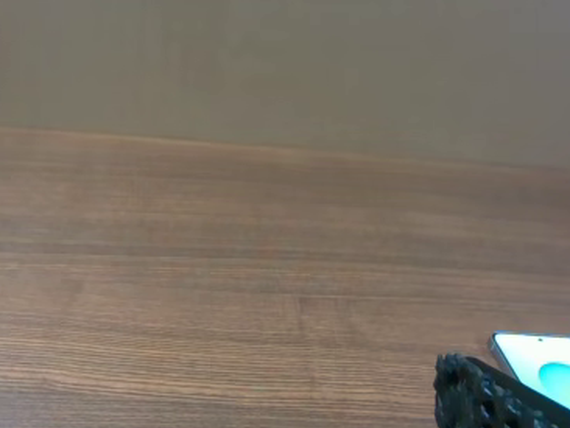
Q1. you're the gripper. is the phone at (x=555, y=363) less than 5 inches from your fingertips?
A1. Nope

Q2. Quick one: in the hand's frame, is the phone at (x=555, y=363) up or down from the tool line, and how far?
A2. 6.9 inches down

